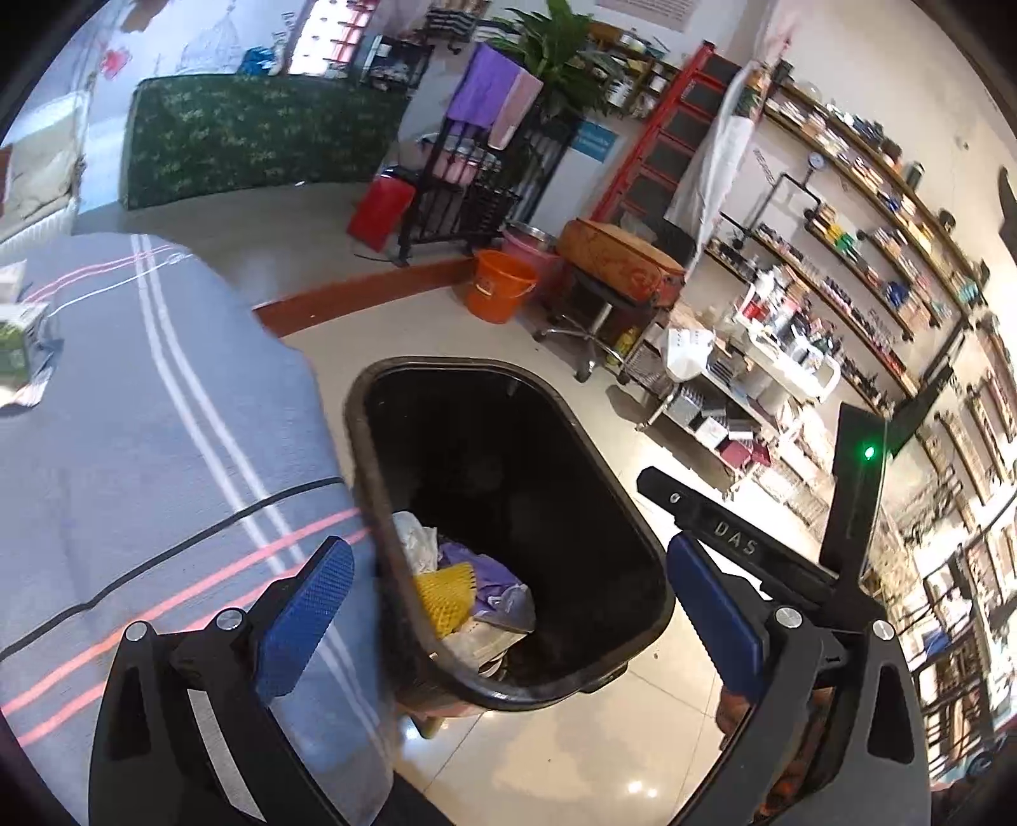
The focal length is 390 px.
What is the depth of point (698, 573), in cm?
8.6
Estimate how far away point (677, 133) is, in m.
1.361
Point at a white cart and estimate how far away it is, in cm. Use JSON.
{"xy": [750, 375], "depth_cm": 141.1}
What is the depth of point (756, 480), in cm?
173.6
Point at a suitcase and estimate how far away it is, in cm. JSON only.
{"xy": [617, 261], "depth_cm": 137.9}
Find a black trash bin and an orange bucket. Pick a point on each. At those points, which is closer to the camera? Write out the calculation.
Black trash bin: at (445, 375), depth ≈ 36.0 cm
Orange bucket: at (503, 286), depth ≈ 158.4 cm
Compare the depths: 36.0 < 158.4
Closer: black trash bin
